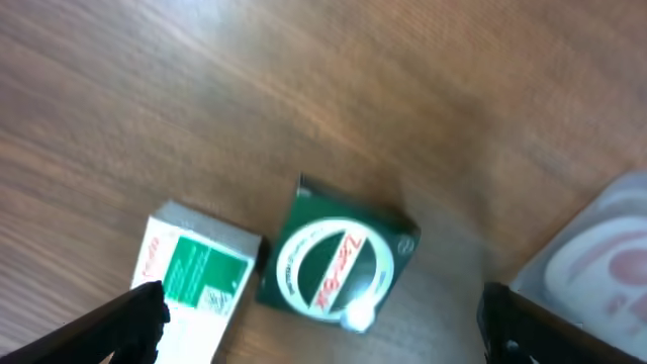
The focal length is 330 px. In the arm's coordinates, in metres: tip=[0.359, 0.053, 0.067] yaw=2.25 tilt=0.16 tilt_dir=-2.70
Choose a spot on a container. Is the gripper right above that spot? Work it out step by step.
Container: at (596, 273)
Going straight down, the gripper lands at: (317, 222)
Offset right in the picture ~ 0.128 m
Offset up in the picture ~ -0.023 m
Picture right, in the arm's axes = (cos(yaw), sin(yaw)) = (cos(2.25), sin(2.25)) = (-0.628, 0.778)
Picture up, in the arm's axes = (-sin(yaw), cos(yaw)) = (-0.778, -0.628)
Move = offset right * picture right + offset up * picture up = 0.128 * (-0.628, 0.778) + (-0.023) * (-0.778, -0.628) = (-0.062, 0.114) m
New position = tip + move = (0.359, 0.053) + (-0.062, 0.114) = (0.297, 0.167) m
Distance to move = sqrt((-0.062)**2 + 0.114**2) = 0.130 m
Lined up (within 0.02 m)? 0.130 >= 0.02, so no
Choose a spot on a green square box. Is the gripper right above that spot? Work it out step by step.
Green square box: at (337, 265)
Going straight down, the gripper lands at: (317, 222)
Offset right in the picture ~ 0.009 m
Offset up in the picture ~ -0.021 m
Picture right, in the arm's axes = (cos(yaw), sin(yaw)) = (cos(2.25), sin(2.25)) = (-0.628, 0.778)
Picture up, in the arm's axes = (-sin(yaw), cos(yaw)) = (-0.778, -0.628)
Move = offset right * picture right + offset up * picture up = 0.009 * (-0.628, 0.778) + (-0.021) * (-0.778, -0.628) = (0.011, 0.020) m
New position = tip + move = (0.359, 0.053) + (0.011, 0.020) = (0.370, 0.073) m
Distance to move = sqrt(0.011**2 + 0.020**2) = 0.023 m
Lined up (within 0.02 m)? 0.023 >= 0.02, so no
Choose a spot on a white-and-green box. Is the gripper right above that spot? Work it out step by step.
White-and-green box: at (194, 273)
Going straight down, the gripper lands at: (317, 222)
Offset right in the picture ~ -0.058 m
Offset up in the picture ~ -0.025 m
Picture right, in the arm's axes = (cos(yaw), sin(yaw)) = (cos(2.25), sin(2.25)) = (-0.628, 0.778)
Picture up, in the arm's axes = (-sin(yaw), cos(yaw)) = (-0.778, -0.628)
Move = offset right * picture right + offset up * picture up = -0.058 * (-0.628, 0.778) + (-0.025) * (-0.778, -0.628) = (0.056, -0.029) m
New position = tip + move = (0.359, 0.053) + (0.056, -0.029) = (0.415, 0.024) m
Distance to move = sqrt(0.056**2 + (-0.029)**2) = 0.063 m
Lined up (within 0.02 m)? 0.063 >= 0.02, so no
